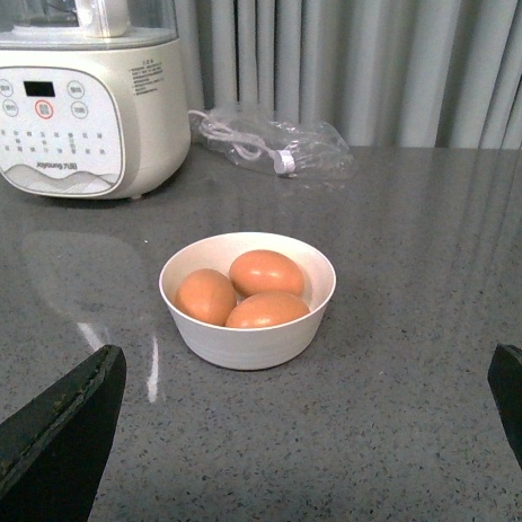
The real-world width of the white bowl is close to 10.9 cm.
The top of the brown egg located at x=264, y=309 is 4.5 cm above the table.
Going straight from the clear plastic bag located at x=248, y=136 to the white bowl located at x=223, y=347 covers 41.6 cm.
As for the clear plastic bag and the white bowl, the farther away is the clear plastic bag.
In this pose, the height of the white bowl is 4.7 cm.
